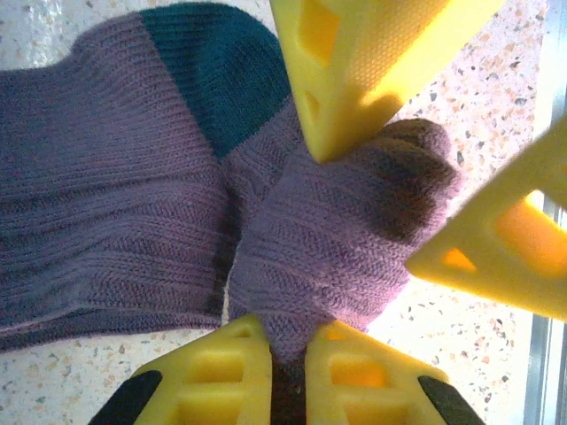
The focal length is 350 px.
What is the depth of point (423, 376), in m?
0.061
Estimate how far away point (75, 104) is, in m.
0.098
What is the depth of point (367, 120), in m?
0.071
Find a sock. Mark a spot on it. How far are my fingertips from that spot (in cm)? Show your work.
Where the fingertips would meet: at (288, 338), depth ≈ 9.3 cm
Sock: at (330, 238), depth ≈ 7.2 cm
Forward = object depth - fingertip depth = 7.2 - 9.3 = -2.1 cm
Right of the fingertips ≈ 0.8 cm
Down from the fingertips ≈ -2.9 cm
Total distance = √(forward² + right² + down²) = √((-2.1)² + 0.8² + (-2.9)²) = 3.7 cm
